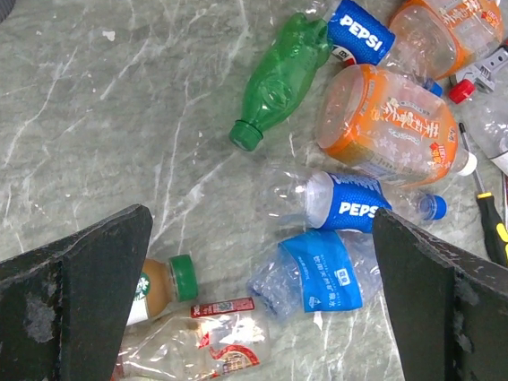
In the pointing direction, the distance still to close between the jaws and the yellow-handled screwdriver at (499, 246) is 15 cm.
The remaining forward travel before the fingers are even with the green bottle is 26 cm.
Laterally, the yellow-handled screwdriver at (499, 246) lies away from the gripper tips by 28 cm right.
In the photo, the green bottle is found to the right of the gripper.
